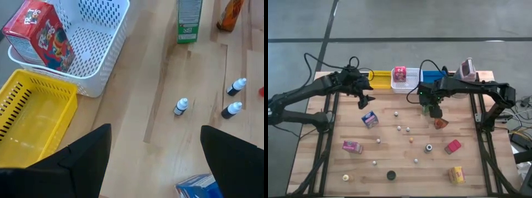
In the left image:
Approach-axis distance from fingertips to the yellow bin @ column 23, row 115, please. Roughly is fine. 188 mm
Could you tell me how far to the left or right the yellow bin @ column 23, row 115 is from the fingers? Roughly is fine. Left 218 mm
